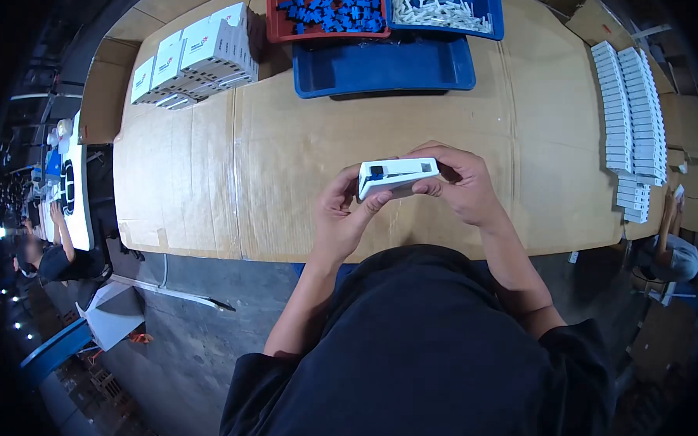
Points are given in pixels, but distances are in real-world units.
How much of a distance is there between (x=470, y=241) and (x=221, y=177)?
579mm

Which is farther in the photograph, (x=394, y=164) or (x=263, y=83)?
(x=263, y=83)

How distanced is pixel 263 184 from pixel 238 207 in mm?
85

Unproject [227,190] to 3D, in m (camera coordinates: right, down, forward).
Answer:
(-0.278, -0.063, 0.494)

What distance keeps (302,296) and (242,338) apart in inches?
59.35

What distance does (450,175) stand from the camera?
30.7 cm

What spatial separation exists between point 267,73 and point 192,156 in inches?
10.52

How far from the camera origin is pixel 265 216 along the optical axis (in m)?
0.496

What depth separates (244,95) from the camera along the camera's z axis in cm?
44.9

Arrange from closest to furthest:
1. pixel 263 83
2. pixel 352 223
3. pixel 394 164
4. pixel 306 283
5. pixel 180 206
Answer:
pixel 394 164, pixel 352 223, pixel 306 283, pixel 263 83, pixel 180 206

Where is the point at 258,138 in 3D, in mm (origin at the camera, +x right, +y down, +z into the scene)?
(-193, -169, 465)

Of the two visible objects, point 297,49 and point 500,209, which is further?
point 297,49

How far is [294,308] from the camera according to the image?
13.95 inches

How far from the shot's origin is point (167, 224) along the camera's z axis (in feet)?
1.726

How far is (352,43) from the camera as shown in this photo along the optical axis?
39.9 centimetres

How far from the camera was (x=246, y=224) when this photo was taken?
1.656 ft

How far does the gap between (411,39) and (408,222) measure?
396 mm

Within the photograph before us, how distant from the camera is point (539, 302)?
0.978 ft

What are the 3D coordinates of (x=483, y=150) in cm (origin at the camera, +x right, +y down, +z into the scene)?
(28.0, -14.3, 43.0)

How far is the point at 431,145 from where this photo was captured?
25.7 centimetres

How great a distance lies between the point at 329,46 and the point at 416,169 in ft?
1.173

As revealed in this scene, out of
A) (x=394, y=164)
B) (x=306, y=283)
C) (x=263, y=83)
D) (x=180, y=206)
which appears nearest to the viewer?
(x=394, y=164)

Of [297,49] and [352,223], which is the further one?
[297,49]
